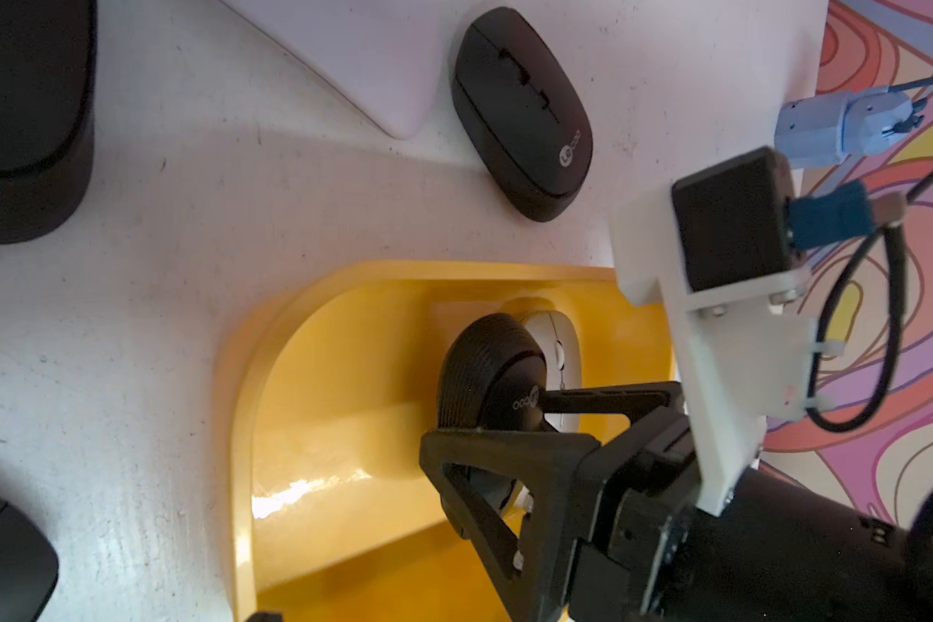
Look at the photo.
the black mouse at [517, 103] span across: 6 cm.
camera depth of the black mouse at [517, 103]: 22 cm.
